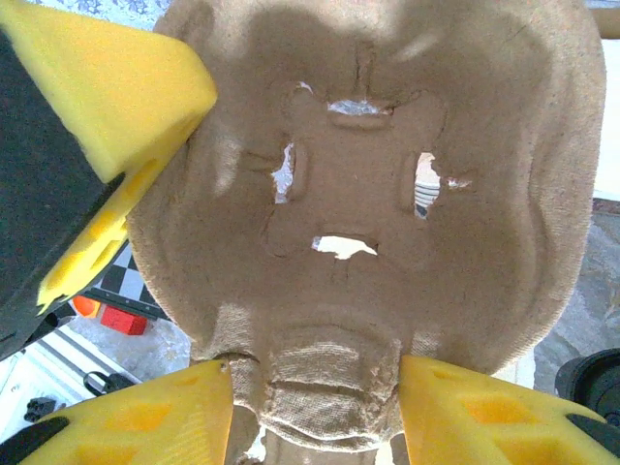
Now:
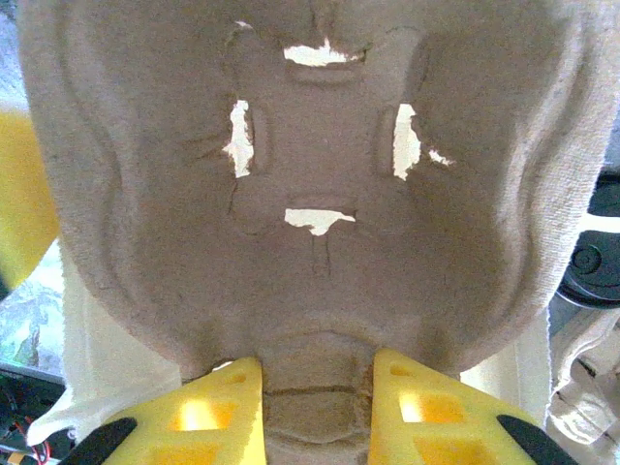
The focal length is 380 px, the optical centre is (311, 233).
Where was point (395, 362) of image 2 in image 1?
moved
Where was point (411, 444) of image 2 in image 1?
on the gripper
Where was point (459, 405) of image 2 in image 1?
on the gripper
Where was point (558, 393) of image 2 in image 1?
out of view
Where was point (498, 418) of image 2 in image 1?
on the gripper
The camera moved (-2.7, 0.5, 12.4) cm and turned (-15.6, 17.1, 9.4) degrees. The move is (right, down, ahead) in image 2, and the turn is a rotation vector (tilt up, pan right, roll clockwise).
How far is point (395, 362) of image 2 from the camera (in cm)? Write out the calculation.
Same point in image 1: it moved, so can't triangulate
Depth by eye ≈ 8.3 cm
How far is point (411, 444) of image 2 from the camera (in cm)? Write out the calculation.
Same point in image 1: it moves with the camera, so can't triangulate
Depth by eye ≈ 5.6 cm
